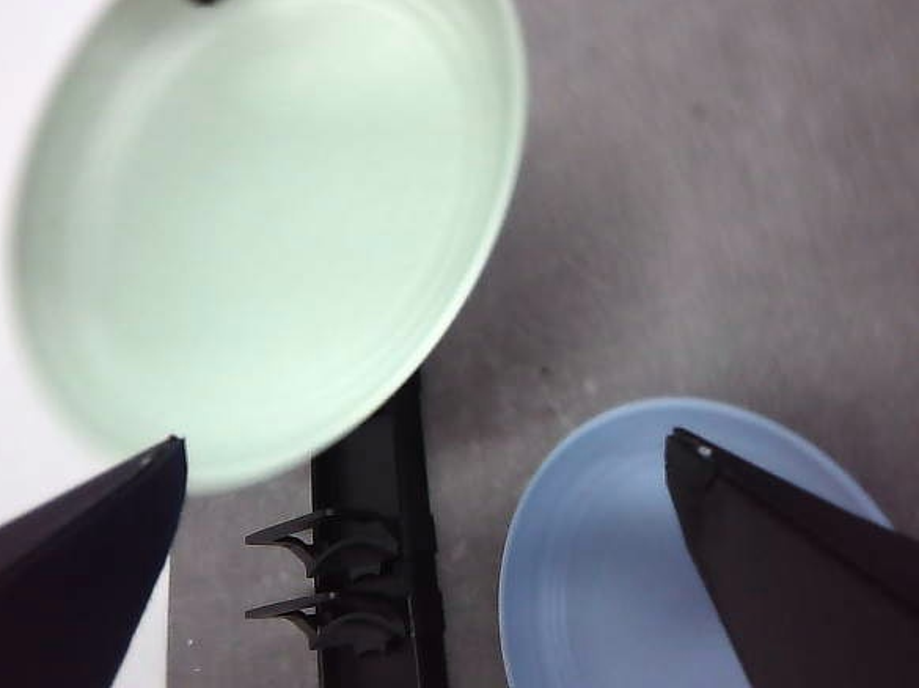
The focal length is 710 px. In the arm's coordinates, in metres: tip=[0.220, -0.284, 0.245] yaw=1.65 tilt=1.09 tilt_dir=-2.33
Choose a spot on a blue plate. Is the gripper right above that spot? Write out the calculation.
Blue plate: at (670, 547)
Where the gripper would land: right of the picture
Gap right in the picture ≈ -0.105 m
Gap up in the picture ≈ -0.008 m
Picture right, in the arm's axes = (cos(yaw), sin(yaw)) = (cos(1.65), sin(1.65)) = (-0.079, 0.997)
Picture up, in the arm's axes = (-sin(yaw), cos(yaw)) = (-0.997, -0.079)
Move = gap right × picture right + gap up × picture up = -0.105 × (-0.079, 0.997) + (-0.008) × (-0.997, -0.079) = (0.016, -0.104) m
Goal = tip + move = (0.220, -0.284) + (0.016, -0.104) = (0.236, -0.388) m
Distance to move = √(0.016² + (-0.104)²) = 0.105 m
Lined up (within 0.02 m)? 0.105 ≥ 0.02, so no
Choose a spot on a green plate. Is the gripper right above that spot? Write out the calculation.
Green plate: at (259, 203)
Where the gripper would land: right of the picture
Gap right in the picture ≈ -0.132 m
Gap up in the picture ≈ 0.119 m
Picture right, in the arm's axes = (cos(yaw), sin(yaw)) = (cos(1.65), sin(1.65)) = (-0.079, 0.997)
Picture up, in the arm's axes = (-sin(yaw), cos(yaw)) = (-0.997, -0.079)
Move = gap right × picture right + gap up × picture up = -0.132 × (-0.079, 0.997) + 0.119 × (-0.997, -0.079) = (-0.108, -0.141) m
Goal = tip + move = (0.220, -0.284) + (-0.108, -0.141) = (0.112, -0.425) m
Distance to move = √((-0.108)² + (-0.141)²) = 0.178 m
Lined up (within 0.02 m)? 0.178 ≥ 0.02, so no
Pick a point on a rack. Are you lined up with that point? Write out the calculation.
Rack: at (369, 564)
Where the gripper would land: right of the picture
Gap right in the picture ≈ -0.310 m
Gap up in the picture ≈ -0.012 m
Picture right, in the arm's axes = (cos(yaw), sin(yaw)) = (cos(1.65), sin(1.65)) = (-0.079, 0.997)
Picture up, in the arm's axes = (-sin(yaw), cos(yaw)) = (-0.997, -0.079)
Move = gap right × picture right + gap up × picture up = -0.310 × (-0.079, 0.997) + (-0.012) × (-0.997, -0.079) = (0.036, -0.308) m
Goal = tip + move = (0.220, -0.284) + (0.036, -0.308) = (0.256, -0.592) m
Distance to move = √(0.036² + (-0.308)²) = 0.310 m
Lined up (within 0.02 m)? 0.310 ≥ 0.02, so no
